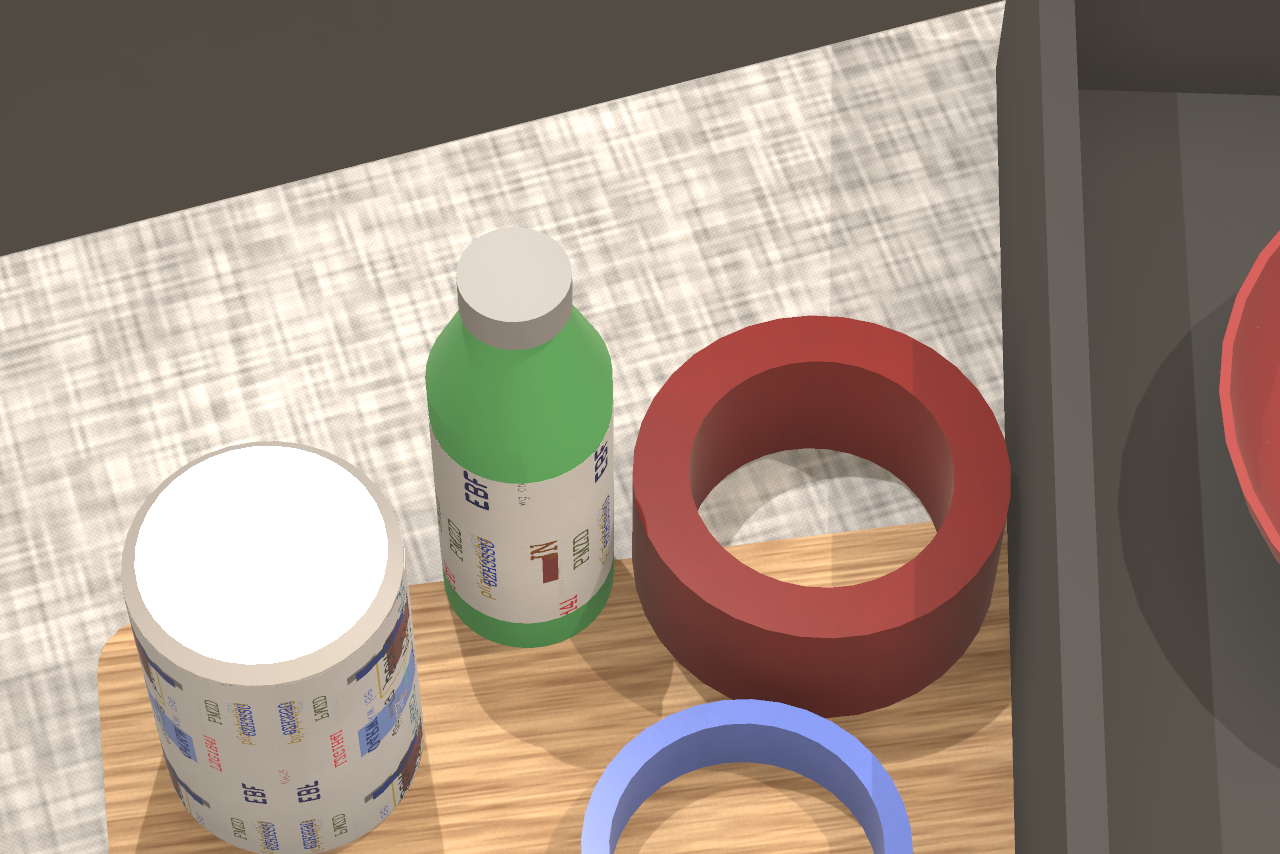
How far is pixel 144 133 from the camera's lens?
207.3 centimetres

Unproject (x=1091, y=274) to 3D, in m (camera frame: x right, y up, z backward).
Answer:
(0.141, 0.048, -1.069)

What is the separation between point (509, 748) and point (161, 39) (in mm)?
1205

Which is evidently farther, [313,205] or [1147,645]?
[313,205]

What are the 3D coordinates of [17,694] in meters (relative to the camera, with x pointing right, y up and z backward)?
(-0.181, -0.078, -0.995)

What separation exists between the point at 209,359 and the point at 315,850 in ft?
0.578

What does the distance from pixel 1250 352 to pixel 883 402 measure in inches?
4.26

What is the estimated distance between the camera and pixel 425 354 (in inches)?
41.68

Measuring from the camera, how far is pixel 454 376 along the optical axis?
90.5cm

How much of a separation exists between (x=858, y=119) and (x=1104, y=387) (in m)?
0.129

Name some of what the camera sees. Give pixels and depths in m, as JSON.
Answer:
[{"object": "bottle", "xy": [522, 446], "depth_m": 0.908}]

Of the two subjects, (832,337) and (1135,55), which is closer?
(832,337)

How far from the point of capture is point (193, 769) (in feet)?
3.057

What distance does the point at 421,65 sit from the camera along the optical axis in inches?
82.76

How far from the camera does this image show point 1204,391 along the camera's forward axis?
1046mm

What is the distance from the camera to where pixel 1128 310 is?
1.062 meters

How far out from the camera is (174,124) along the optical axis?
2.077 m

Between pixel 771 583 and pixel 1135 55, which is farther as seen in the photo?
pixel 1135 55
